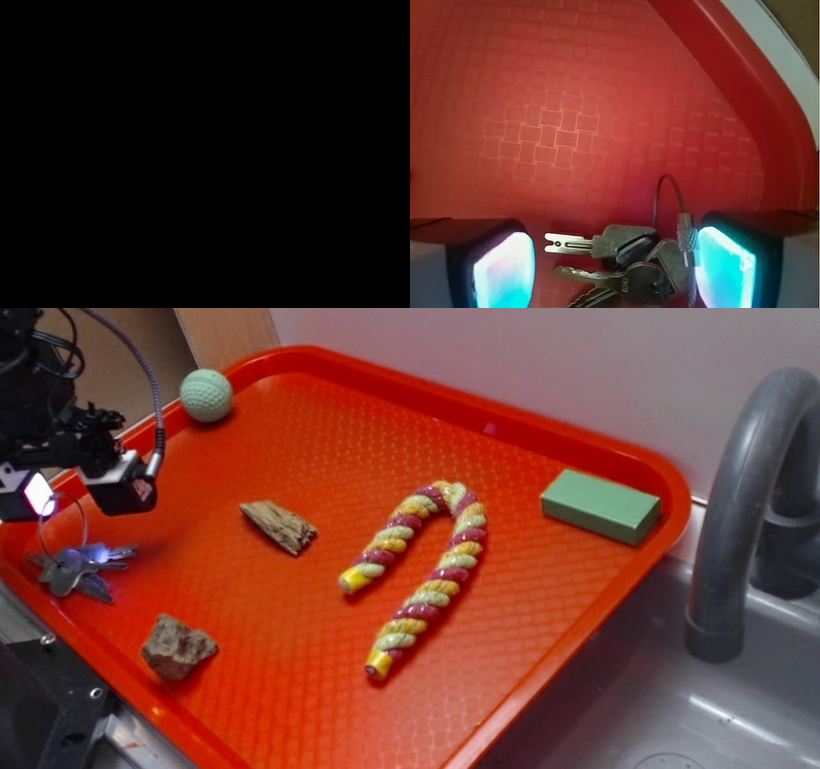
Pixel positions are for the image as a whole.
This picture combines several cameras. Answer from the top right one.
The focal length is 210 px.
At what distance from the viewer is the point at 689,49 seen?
10.7 centimetres

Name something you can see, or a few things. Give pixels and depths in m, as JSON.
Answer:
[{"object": "keys", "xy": [630, 256], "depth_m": 0.092}]

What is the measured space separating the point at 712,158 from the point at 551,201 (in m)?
0.083

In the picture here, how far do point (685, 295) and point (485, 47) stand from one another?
15.5cm

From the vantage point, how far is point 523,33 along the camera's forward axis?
108mm

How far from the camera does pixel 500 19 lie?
4.29 inches

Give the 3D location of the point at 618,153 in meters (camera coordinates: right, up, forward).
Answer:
(0.007, 0.002, 0.104)

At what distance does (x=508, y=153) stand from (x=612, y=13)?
3.58 inches

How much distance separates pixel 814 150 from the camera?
88mm

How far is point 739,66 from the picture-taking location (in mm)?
93

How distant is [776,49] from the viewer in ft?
0.365

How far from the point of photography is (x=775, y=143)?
97mm

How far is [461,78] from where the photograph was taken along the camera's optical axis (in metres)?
0.107

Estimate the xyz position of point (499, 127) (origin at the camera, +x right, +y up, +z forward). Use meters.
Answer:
(-0.053, 0.015, 0.105)

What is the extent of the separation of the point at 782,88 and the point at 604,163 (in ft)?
0.290
